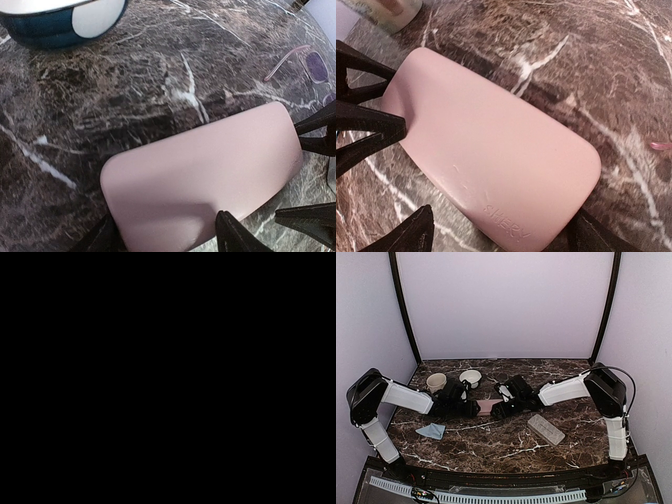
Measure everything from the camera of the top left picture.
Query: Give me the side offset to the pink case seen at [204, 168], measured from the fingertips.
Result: Right 0.8 in.
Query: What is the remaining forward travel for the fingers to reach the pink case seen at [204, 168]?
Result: 0.8 in.
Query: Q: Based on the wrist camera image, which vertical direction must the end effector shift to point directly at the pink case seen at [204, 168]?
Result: Up.
